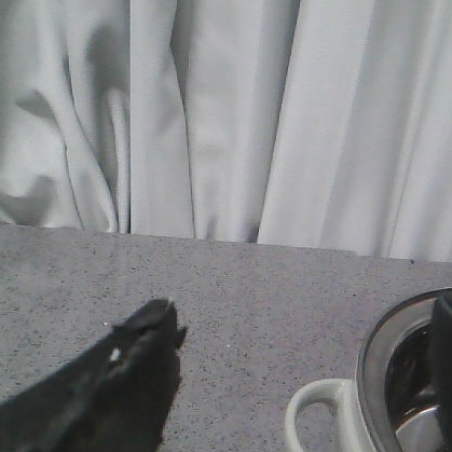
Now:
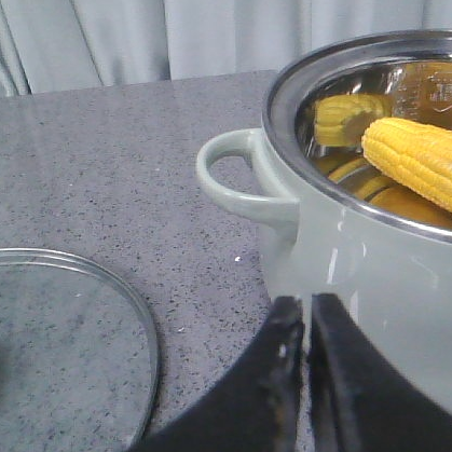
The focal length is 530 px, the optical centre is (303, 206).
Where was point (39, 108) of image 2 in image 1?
[134, 251]
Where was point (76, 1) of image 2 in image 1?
[193, 164]
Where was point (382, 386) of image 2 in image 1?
on the gripper
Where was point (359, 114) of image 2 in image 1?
hidden
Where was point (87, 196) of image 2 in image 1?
hidden
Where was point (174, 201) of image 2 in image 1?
[238, 388]
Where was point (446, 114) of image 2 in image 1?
out of view
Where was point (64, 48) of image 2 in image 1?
[171, 200]
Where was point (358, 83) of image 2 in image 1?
hidden
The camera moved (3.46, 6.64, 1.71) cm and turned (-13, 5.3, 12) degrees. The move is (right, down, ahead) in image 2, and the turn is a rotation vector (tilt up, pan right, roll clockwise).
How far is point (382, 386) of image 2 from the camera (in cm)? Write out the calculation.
Match in image 1: it moves with the camera, so can't triangulate
Depth by eye ≈ 7.5 cm
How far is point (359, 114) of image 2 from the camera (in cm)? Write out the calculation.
Match in image 1: hidden, so can't triangulate
Depth by eye ≈ 37.0 cm
